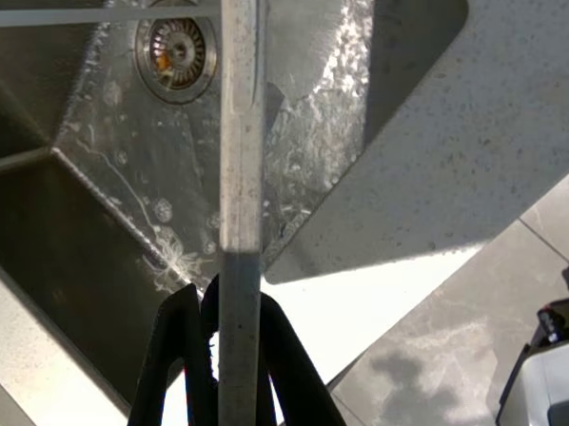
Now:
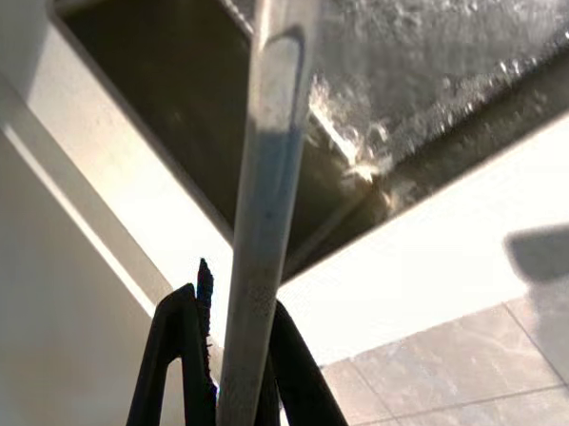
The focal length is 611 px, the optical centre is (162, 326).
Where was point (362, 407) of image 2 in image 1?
out of view
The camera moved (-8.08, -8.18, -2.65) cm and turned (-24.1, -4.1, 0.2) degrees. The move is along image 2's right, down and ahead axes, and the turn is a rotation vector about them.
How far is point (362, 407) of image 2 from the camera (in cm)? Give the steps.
In image 1: out of view, so can't triangulate
Depth ≈ 192.8 cm
